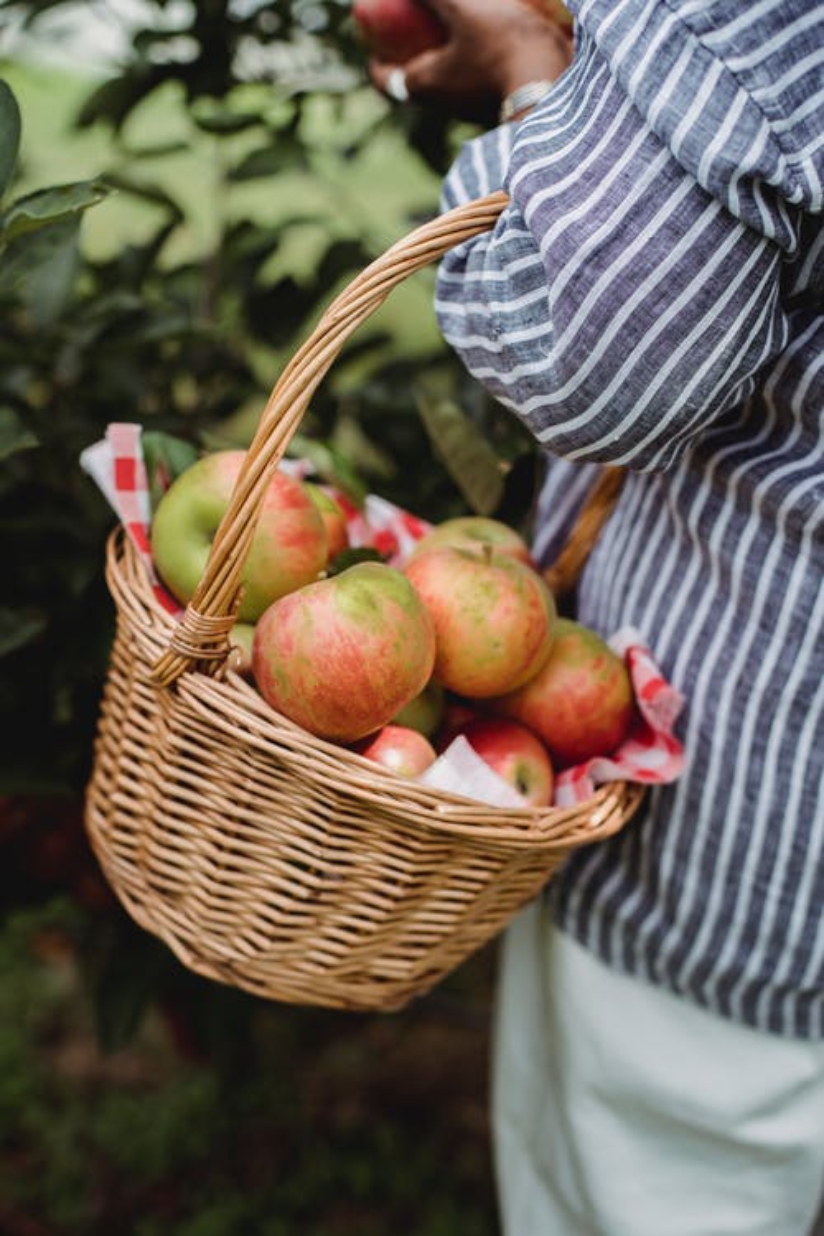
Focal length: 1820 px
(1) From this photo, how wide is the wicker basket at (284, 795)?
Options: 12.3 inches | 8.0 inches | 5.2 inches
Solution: 12.3 inches
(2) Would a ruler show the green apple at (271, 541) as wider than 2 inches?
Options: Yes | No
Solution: Yes
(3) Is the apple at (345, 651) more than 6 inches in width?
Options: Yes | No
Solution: No
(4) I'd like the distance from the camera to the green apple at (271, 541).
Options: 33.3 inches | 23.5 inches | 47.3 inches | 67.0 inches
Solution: 33.3 inches
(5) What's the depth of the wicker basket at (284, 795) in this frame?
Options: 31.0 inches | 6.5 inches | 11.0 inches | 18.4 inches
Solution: 31.0 inches
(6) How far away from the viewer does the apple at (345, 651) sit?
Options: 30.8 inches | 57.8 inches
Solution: 30.8 inches
